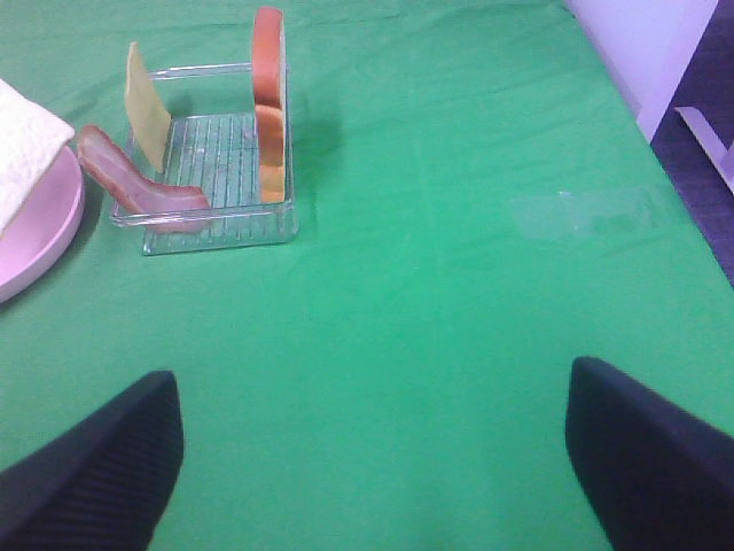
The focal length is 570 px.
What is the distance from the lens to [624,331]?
15.79 inches

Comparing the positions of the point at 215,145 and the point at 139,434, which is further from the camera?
the point at 215,145

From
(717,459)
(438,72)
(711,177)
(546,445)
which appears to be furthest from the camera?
(711,177)

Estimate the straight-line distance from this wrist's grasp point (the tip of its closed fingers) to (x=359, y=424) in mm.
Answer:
251

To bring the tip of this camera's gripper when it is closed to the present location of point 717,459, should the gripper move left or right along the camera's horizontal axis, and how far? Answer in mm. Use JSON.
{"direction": "right", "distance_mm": 48}

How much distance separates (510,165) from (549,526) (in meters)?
0.299

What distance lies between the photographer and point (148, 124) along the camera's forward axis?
501mm

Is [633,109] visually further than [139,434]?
Yes

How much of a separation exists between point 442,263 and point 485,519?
18.4 cm

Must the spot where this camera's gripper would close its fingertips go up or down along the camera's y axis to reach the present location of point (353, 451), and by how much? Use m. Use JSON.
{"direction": "down", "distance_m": 0.088}

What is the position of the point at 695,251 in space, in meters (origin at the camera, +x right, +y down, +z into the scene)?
(0.253, -0.002, 0.446)

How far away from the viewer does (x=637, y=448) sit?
0.309 feet

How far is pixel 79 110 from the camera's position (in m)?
0.568

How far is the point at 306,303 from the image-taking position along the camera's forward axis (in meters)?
0.419

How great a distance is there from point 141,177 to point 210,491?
0.822 feet

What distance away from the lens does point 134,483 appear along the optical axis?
0.097 m

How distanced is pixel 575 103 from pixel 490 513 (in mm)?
403

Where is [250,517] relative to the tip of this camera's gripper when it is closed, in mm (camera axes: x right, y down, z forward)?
(-66, 117, 207)

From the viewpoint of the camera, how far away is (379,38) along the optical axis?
2.121ft

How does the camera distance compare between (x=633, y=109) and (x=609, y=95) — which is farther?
(x=633, y=109)

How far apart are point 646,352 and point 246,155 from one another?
0.363 metres

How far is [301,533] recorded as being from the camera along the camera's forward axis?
32.2cm

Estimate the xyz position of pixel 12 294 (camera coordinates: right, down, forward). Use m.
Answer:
(-0.252, 0.028, 0.412)

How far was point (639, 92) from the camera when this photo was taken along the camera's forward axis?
0.676 m

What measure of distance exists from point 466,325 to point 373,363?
0.072 meters

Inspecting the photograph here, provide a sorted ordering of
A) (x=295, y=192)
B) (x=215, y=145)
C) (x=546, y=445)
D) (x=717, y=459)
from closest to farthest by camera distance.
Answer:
(x=717, y=459) < (x=546, y=445) < (x=295, y=192) < (x=215, y=145)

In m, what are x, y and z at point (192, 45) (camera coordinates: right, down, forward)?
(-0.194, -0.232, 0.640)
